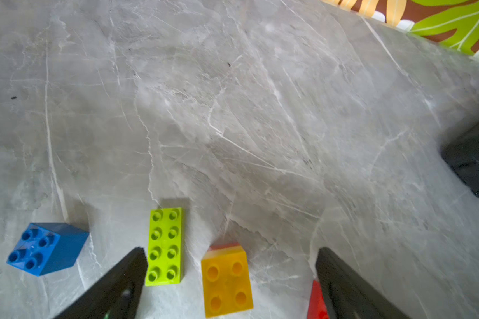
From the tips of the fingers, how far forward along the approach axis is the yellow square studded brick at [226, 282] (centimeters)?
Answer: 1.2cm more.
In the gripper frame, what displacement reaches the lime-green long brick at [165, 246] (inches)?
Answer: Go 2.5in left, 2.8in down and 2.4in forward.
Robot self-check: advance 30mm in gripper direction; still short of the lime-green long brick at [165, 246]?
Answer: Yes.
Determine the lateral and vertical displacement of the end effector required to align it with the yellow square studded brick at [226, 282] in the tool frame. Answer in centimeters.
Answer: It's 0.4cm left and 3.9cm down.
